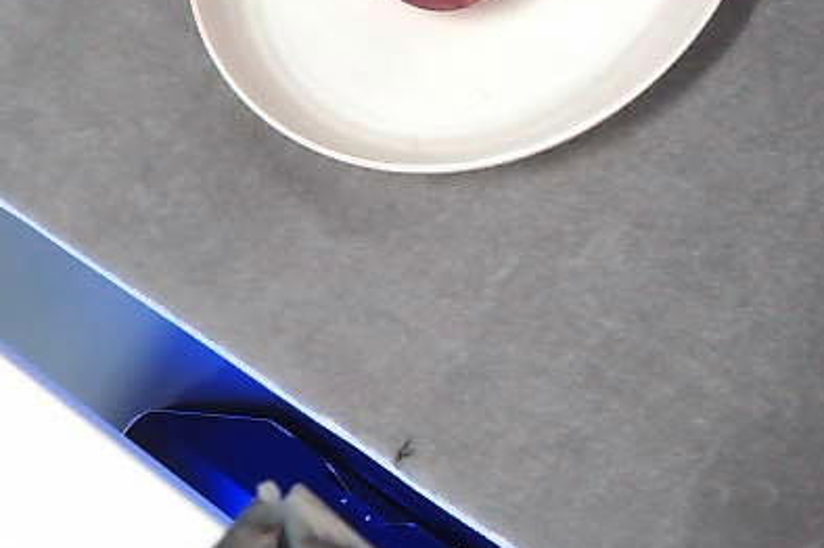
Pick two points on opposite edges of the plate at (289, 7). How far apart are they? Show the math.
True size ≈ 18.7 cm
Edges: (193, 5), (716, 5)
Size in pixels = 716 − 193 = 523 px
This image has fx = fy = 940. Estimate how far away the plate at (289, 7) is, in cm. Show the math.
Distance = focal length × true size ÷ size in pixels = 940 × 18.7 ÷ 523 = 33.6 cm
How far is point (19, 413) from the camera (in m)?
0.378
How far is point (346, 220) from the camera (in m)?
0.355
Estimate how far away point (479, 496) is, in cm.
32.2
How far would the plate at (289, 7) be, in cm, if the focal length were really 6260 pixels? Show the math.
Distance = focal length × true size ÷ size in pixels = 6260 × 18.7 ÷ 523 = 223.8 cm
